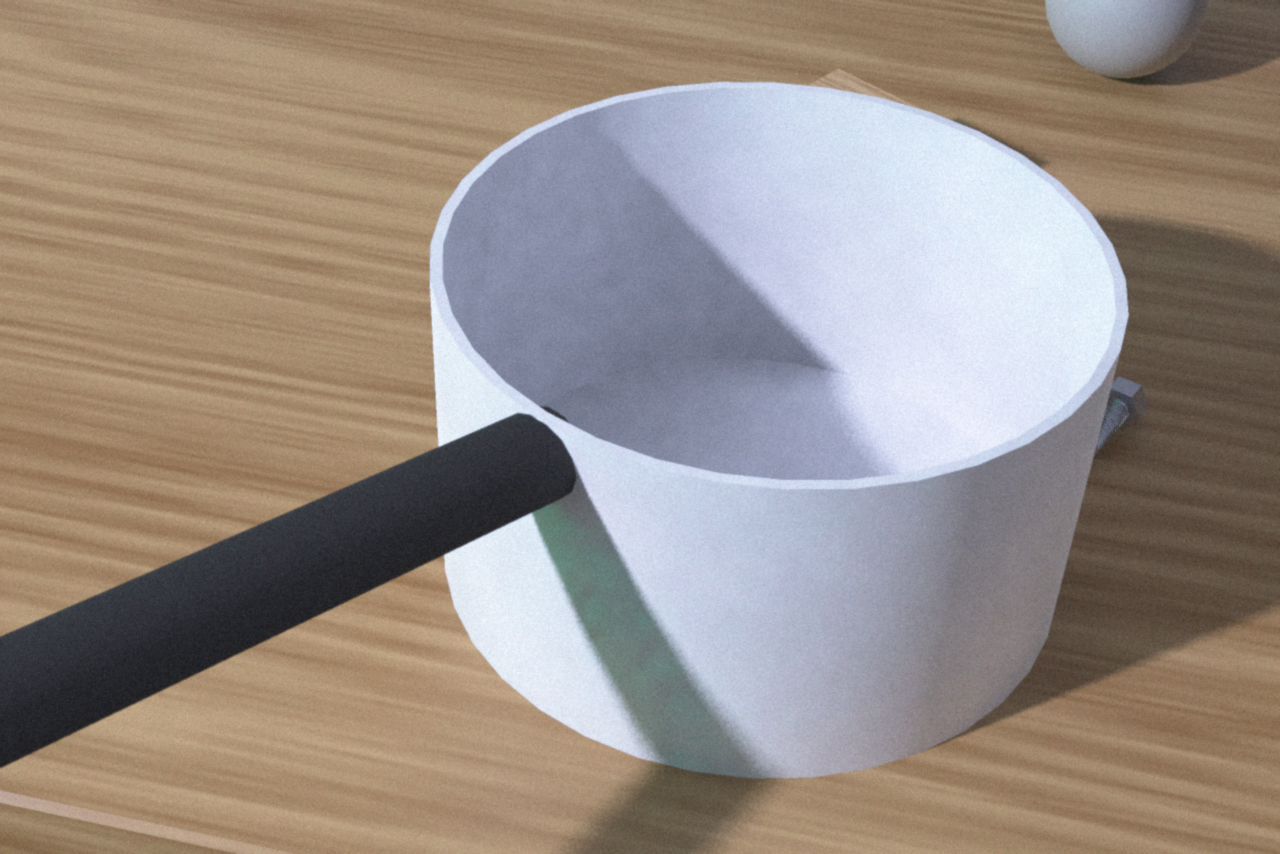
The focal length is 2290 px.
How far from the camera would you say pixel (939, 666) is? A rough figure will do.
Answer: approx. 0.54 meters
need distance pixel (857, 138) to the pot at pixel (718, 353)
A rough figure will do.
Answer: approx. 0.08 meters
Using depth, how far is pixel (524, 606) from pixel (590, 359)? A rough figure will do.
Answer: approx. 0.13 meters
